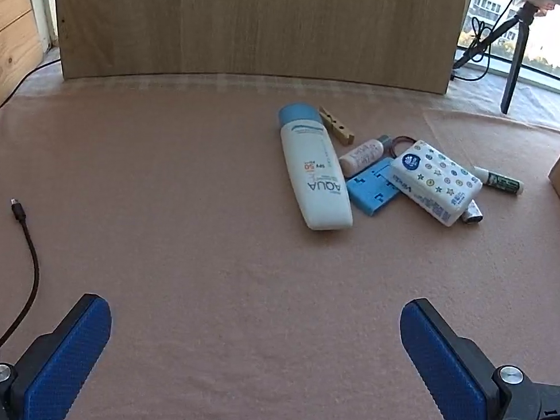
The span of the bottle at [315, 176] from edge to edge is 46 mm.
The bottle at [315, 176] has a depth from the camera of 276 mm.
